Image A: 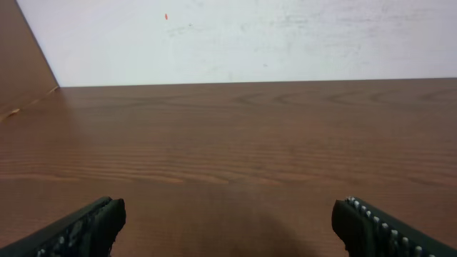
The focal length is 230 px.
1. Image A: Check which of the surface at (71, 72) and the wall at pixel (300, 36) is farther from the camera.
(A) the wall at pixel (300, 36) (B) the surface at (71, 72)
(B) the surface at (71, 72)
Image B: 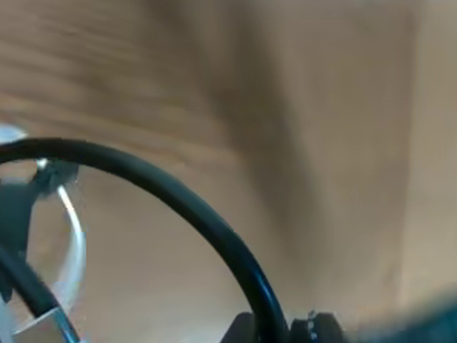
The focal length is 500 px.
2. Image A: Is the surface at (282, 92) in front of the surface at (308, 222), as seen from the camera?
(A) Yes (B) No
(B) No
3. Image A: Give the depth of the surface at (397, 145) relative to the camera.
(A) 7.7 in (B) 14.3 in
(B) 14.3 in
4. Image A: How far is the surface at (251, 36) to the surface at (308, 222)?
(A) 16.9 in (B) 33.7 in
(A) 16.9 in
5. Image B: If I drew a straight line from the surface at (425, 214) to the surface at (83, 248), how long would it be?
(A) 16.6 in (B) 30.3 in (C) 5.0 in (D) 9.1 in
(B) 30.3 in
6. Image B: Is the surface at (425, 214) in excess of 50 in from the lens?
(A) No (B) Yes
(A) No
